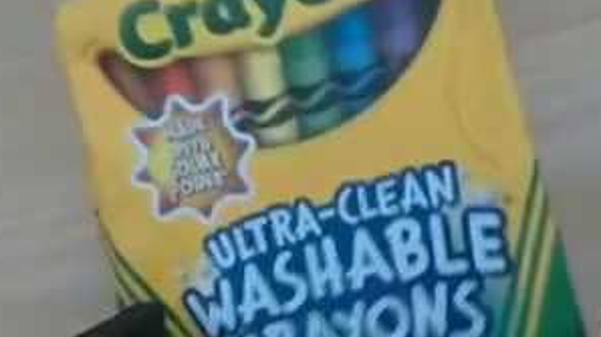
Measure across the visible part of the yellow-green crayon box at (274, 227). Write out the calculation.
Real size ≈ 7.1 cm
Opposite edges: (111, 269), (537, 161)
Apparent size = sqrt((537 - 111)^2 + (269 - 161)^2) = 439 px
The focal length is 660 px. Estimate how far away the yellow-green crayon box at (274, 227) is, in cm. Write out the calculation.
Distance from the camera = focal length * real size / apparent size = 660 * 7.1 / 439 = 10.7 cm
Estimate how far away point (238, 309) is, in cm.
10.3
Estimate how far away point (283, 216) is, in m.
0.103
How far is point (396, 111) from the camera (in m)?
0.104
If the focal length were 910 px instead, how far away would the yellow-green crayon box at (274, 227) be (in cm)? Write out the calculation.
Distance from the camera = focal length * real size / apparent size = 910 * 7.1 / 439 = 14.7 cm
